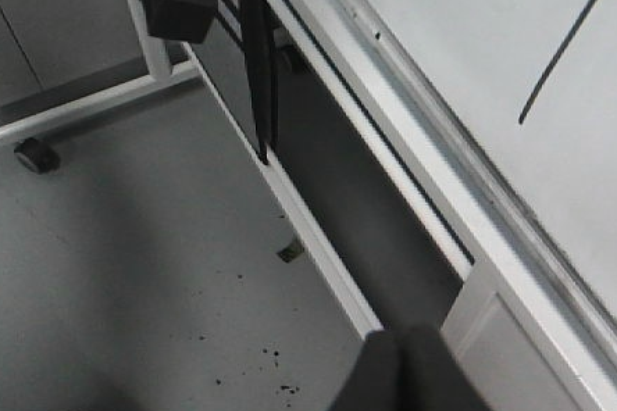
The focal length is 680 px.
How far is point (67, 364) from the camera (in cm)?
104.7
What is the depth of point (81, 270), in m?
1.14
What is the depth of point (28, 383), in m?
1.02
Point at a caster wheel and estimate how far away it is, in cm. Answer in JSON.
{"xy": [36, 156], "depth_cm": 121.5}
